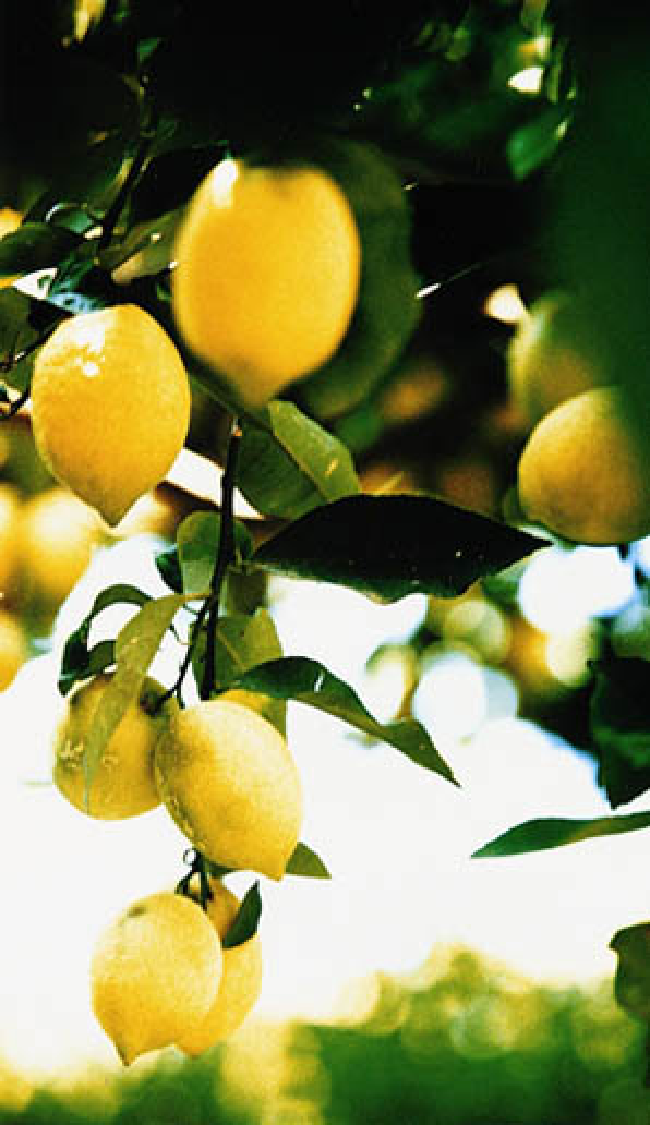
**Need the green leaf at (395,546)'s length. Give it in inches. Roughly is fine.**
4 inches

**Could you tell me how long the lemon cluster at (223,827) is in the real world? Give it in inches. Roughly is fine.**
6 inches

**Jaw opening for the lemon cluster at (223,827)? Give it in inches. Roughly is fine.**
4 inches

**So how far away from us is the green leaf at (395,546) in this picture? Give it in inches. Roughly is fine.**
32 inches

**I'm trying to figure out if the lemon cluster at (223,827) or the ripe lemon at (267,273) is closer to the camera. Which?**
The ripe lemon

